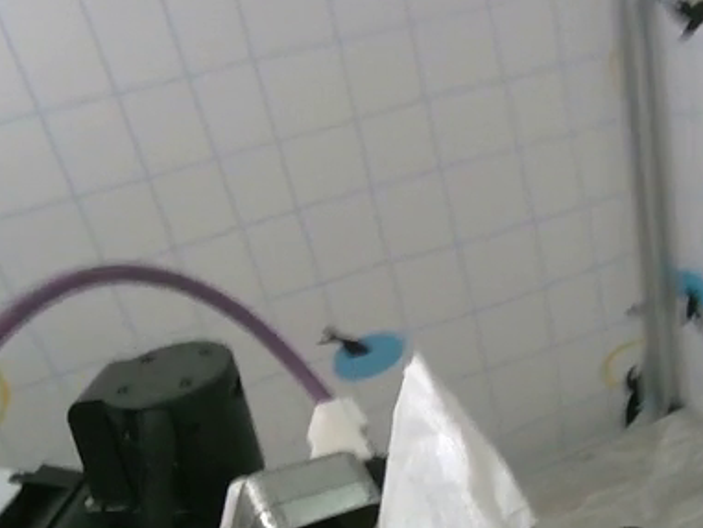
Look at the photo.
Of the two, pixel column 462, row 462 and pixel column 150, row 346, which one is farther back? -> Pixel column 150, row 346
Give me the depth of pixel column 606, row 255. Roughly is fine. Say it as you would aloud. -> Eighty-six centimetres
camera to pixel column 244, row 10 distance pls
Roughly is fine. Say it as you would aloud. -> Sixty-eight centimetres
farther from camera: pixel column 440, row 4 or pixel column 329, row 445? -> Pixel column 440, row 4
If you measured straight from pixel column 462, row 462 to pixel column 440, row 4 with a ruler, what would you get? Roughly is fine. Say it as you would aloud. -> Sixty-five centimetres
